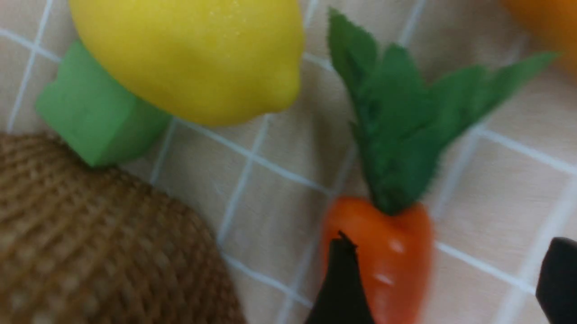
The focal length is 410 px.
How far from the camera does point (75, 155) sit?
7.41 inches

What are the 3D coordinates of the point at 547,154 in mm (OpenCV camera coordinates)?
(101, -5, 161)

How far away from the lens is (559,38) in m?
0.124

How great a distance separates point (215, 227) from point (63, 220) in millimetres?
67

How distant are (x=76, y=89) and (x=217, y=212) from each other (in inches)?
3.09

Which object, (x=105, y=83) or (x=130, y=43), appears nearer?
(x=130, y=43)

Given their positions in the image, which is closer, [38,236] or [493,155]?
[38,236]

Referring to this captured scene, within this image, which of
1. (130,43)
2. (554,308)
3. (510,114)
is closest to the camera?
(554,308)

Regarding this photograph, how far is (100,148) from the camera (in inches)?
6.66

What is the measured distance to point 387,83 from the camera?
0.451 ft

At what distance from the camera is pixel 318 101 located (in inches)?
6.77

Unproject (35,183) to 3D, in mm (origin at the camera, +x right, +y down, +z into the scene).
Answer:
(-96, 6, 153)

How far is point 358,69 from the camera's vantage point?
0.453 feet

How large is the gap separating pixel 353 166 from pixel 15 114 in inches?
7.48

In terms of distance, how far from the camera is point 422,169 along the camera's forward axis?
14.4 cm

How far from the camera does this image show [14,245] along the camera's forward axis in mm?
119

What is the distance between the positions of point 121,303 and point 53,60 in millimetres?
157

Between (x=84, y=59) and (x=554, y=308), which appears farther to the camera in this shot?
(x=84, y=59)

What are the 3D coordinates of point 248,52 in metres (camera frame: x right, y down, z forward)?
(-0.013, -0.035, 0.124)

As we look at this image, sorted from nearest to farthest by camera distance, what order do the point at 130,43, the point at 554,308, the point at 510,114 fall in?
the point at 554,308, the point at 130,43, the point at 510,114

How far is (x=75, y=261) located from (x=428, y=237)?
0.395 feet

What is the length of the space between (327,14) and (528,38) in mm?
76

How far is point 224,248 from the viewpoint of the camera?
0.190 meters
